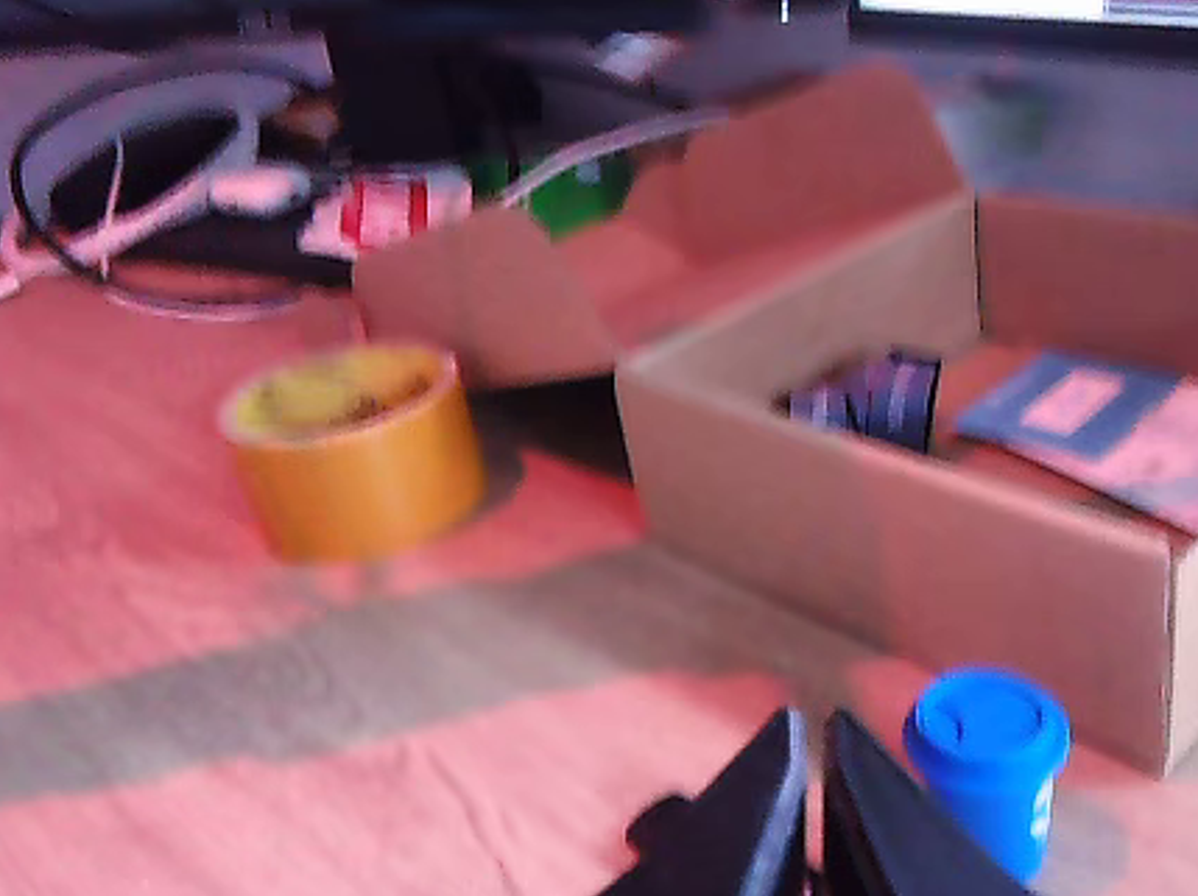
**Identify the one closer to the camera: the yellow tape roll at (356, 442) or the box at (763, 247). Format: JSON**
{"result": "yellow tape roll"}

